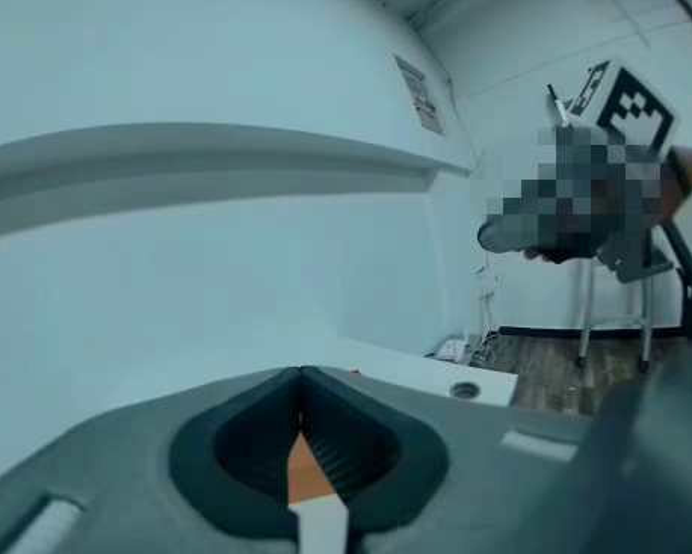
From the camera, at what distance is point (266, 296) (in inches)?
27.45

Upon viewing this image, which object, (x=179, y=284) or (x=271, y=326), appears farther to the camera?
(x=271, y=326)

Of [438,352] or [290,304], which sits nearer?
[290,304]

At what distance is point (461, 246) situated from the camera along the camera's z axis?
1.511m

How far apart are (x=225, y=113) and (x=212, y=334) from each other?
0.618m

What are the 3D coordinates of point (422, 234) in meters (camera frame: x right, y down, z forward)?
(0.448, -0.241, 1.318)

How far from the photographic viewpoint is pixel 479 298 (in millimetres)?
1681

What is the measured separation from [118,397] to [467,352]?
1485 mm

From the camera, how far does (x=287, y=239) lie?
747 mm

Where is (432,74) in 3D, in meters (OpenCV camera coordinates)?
(0.757, -1.552, 1.408)

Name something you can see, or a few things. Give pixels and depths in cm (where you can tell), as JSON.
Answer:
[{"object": "orange box", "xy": [304, 468]}, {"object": "pale wall", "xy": [121, 317], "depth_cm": 40.9}]

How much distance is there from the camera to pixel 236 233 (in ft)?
2.057

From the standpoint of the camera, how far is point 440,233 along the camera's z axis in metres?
1.428

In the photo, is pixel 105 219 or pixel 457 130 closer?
pixel 105 219

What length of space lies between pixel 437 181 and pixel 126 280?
62.53 inches

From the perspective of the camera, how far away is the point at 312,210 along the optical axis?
0.813 meters

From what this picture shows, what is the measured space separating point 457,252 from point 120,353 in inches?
68.65

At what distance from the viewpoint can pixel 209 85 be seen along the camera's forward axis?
1.342 feet
